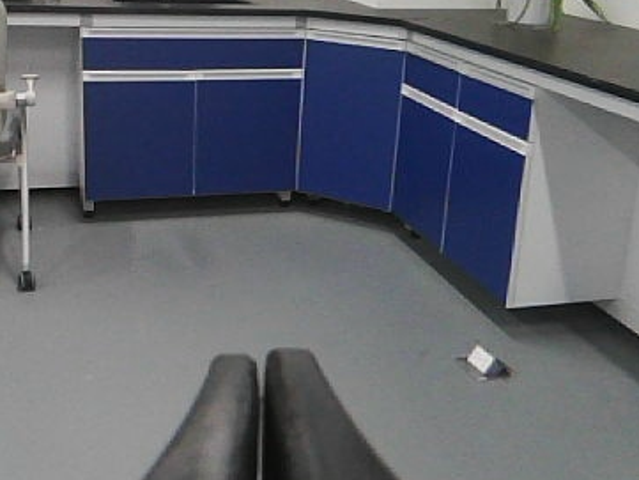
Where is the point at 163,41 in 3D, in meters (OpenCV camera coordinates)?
(-0.523, -0.667, 2.888)

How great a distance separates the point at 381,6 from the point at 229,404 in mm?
3168

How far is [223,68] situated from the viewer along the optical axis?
9.822 feet

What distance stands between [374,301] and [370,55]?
0.899m

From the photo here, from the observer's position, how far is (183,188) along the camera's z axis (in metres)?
3.114

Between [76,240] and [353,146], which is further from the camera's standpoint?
[353,146]

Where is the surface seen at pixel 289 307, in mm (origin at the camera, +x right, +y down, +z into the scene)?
(-86, 190, 2491)

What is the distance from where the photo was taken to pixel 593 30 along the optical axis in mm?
2779

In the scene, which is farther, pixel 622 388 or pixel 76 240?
pixel 76 240

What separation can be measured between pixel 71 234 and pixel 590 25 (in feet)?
6.097

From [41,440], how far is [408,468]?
756mm

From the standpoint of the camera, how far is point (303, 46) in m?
3.059

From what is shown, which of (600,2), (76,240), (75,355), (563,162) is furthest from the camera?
(600,2)

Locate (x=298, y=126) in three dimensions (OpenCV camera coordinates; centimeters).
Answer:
(-7.7, -41.4, 317.3)

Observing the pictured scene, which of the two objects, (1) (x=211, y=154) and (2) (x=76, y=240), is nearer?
(2) (x=76, y=240)

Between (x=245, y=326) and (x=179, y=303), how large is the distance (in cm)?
23.4

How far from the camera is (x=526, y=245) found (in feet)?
7.896

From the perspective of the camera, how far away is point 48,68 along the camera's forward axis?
311.9cm

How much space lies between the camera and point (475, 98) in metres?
2.505

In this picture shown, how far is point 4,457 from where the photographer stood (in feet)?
5.720

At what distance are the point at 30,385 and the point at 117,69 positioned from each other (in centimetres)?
125.2

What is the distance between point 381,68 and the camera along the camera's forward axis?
116.28 inches

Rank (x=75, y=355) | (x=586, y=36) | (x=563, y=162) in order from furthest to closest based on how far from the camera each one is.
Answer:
(x=586, y=36) → (x=563, y=162) → (x=75, y=355)
